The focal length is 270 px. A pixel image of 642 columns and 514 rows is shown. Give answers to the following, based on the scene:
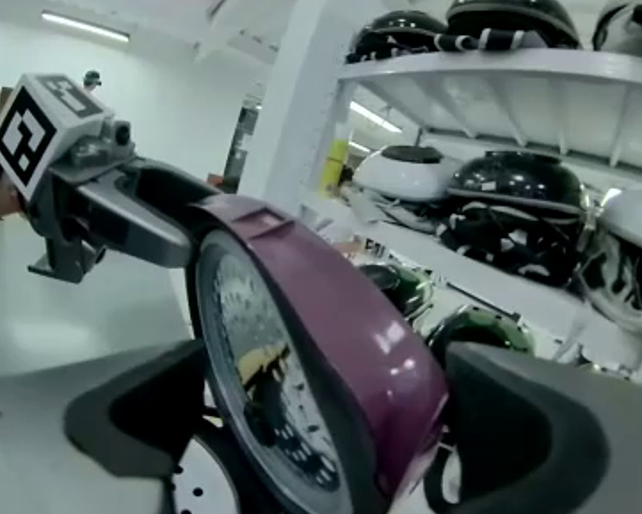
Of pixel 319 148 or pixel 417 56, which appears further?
pixel 319 148

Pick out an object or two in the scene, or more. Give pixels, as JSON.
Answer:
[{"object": "lid", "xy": [326, 356]}]

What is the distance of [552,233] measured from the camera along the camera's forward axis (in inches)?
15.32

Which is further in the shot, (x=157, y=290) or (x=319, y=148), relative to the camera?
(x=157, y=290)

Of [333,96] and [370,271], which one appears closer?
[333,96]

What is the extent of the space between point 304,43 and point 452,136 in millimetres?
712

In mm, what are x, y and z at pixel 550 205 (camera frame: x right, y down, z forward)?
(398, -75, 375)

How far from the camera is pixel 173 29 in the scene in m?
2.34

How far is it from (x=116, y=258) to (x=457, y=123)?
2973 mm

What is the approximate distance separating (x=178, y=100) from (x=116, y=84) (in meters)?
0.94

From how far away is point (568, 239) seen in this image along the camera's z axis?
392 millimetres

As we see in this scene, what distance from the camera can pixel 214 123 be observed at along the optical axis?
382.4cm

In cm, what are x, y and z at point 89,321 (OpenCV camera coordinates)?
(-159.7, 50.4, 155.5)

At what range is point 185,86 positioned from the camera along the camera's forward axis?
10.809 feet

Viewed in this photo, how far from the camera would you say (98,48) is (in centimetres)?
234.1

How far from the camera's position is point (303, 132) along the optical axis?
79.8 cm

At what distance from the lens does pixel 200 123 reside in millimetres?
3690

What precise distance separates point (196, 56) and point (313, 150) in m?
3.91
